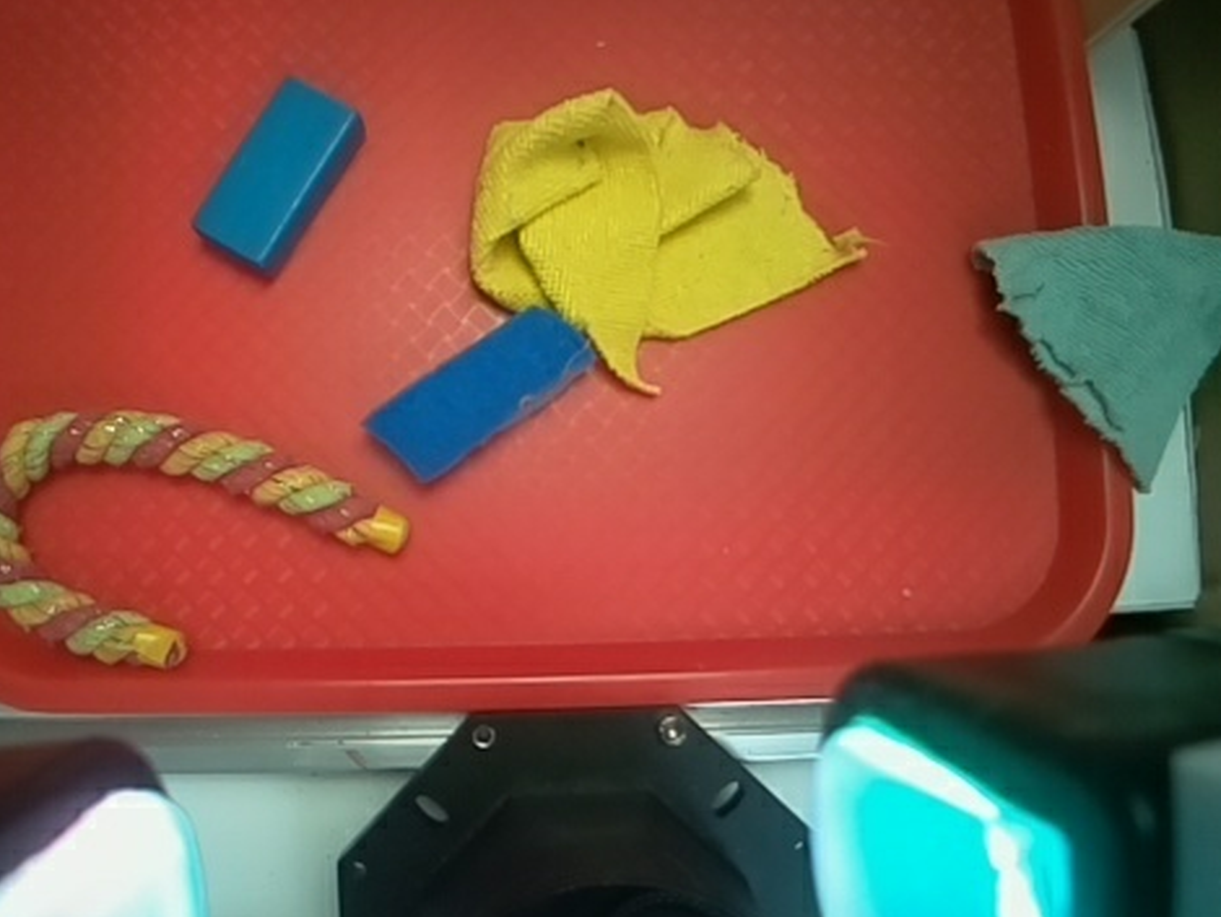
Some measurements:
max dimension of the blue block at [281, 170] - 0.062 metres.
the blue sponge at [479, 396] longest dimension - 0.068 metres.
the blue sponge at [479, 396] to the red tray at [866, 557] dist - 0.141 metres.
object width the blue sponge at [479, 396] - 0.029 metres.
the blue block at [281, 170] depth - 0.277 metres.
